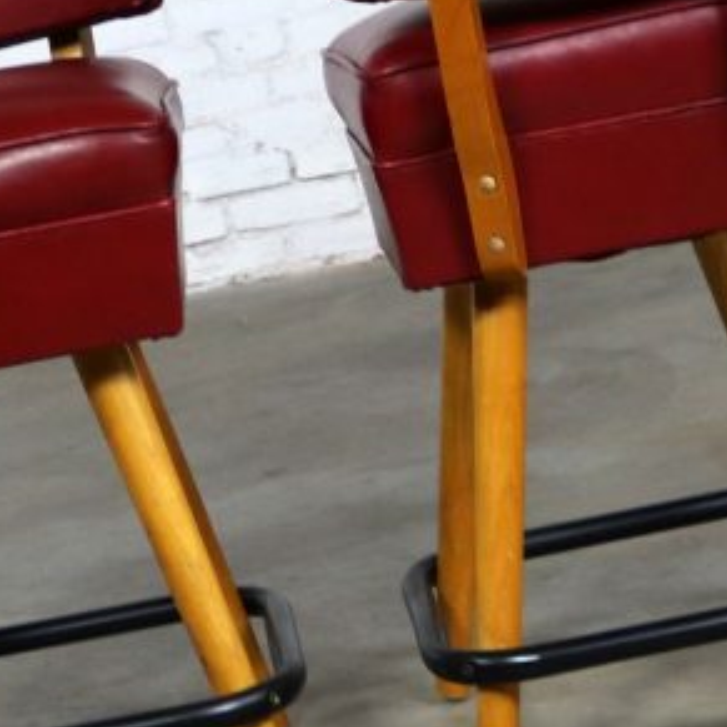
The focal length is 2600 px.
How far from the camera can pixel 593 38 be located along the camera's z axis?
83.4 inches

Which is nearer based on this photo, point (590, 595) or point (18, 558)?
point (590, 595)

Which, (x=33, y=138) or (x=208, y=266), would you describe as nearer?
(x=33, y=138)

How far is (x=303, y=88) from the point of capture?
497 centimetres

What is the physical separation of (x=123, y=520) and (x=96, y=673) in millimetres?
636

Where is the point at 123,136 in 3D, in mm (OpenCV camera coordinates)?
(-192, -182, 2078)

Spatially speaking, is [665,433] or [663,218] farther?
[665,433]

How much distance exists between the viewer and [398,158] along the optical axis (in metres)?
2.16

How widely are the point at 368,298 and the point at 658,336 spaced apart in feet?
2.72

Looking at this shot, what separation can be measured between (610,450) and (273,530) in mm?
456

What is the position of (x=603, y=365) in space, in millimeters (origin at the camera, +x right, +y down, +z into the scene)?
(354, 4, 3859)

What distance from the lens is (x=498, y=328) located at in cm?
223

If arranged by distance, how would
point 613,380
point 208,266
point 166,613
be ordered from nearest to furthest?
point 166,613, point 613,380, point 208,266

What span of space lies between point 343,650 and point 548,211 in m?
0.78

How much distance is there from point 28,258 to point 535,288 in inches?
97.2

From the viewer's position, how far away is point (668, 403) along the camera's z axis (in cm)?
358

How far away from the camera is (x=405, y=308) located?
4525 mm

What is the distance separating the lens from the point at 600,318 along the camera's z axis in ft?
13.7

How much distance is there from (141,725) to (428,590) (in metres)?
0.43

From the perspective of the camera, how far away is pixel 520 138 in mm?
2134

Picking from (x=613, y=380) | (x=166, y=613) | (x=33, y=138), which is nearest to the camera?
(x=33, y=138)

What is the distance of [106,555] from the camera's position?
332 cm

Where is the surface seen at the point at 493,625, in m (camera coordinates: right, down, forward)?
(0.11, 0.23, 2.25)
